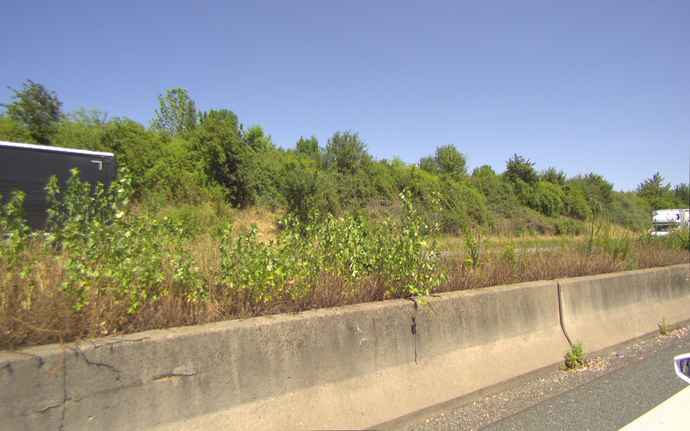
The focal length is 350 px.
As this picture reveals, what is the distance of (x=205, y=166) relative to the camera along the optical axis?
1048 inches

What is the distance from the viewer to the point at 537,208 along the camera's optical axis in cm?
4618

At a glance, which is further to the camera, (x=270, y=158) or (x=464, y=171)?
(x=464, y=171)

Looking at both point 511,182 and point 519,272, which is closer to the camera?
point 519,272

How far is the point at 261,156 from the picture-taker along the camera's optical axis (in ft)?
97.8

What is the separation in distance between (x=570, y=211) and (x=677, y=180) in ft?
158

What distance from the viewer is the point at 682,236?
8208mm

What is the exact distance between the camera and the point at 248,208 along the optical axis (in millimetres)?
26882

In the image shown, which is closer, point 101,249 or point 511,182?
point 101,249

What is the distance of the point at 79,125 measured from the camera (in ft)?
72.0

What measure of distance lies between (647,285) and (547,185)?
5058 cm

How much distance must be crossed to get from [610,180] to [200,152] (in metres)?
61.0

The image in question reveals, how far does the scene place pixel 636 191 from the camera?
68.8m

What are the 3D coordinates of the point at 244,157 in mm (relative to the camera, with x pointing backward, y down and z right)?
(-27221, -4491, -7904)

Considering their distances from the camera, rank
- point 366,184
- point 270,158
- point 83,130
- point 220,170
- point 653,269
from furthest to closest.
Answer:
point 366,184
point 270,158
point 220,170
point 83,130
point 653,269

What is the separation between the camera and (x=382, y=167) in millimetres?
35532

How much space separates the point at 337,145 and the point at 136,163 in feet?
78.8

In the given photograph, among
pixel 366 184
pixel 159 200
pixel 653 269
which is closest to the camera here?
pixel 653 269

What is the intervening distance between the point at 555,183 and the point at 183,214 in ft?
157

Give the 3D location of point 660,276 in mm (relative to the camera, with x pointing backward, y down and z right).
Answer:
(-5472, 873, 4839)

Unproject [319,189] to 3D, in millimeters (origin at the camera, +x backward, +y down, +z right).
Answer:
(-26870, -2118, -2160)

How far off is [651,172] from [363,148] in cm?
7072

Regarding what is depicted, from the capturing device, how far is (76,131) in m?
20.7
